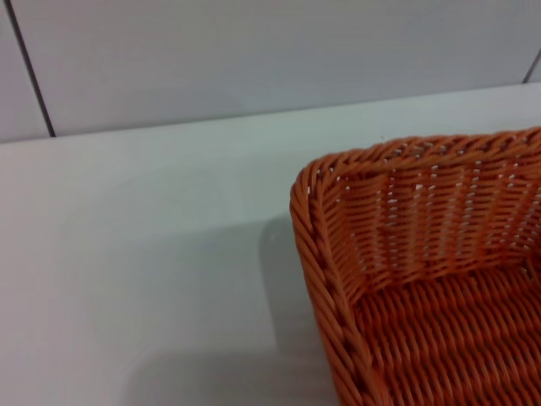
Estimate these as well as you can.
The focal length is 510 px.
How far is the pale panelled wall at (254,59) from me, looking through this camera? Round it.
45 cm.
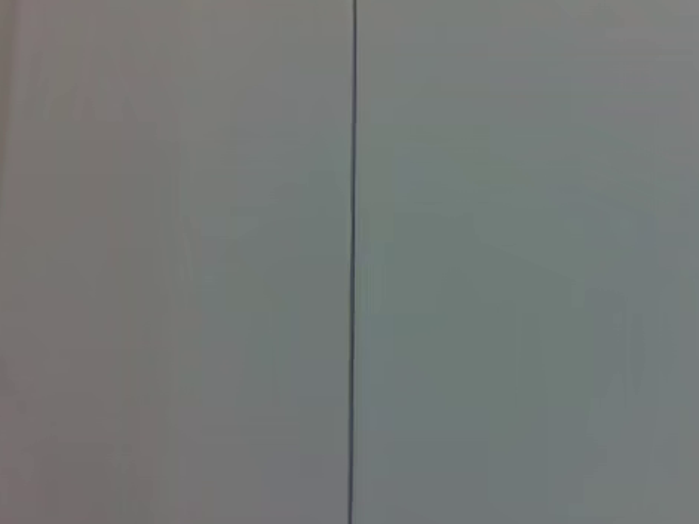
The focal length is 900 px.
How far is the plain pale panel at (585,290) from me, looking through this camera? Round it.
55 cm.
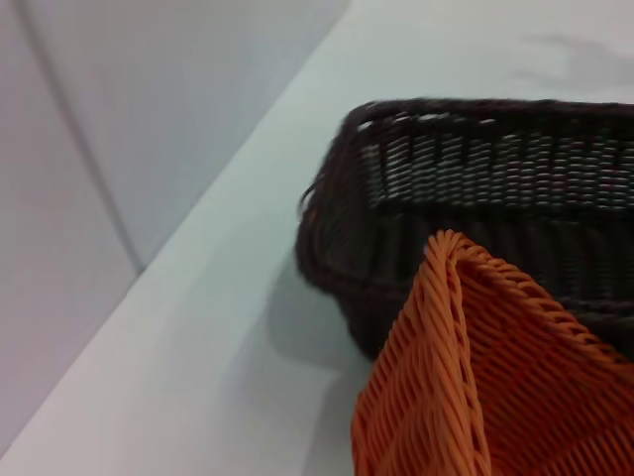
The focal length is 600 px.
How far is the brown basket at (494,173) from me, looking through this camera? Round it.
55 cm.
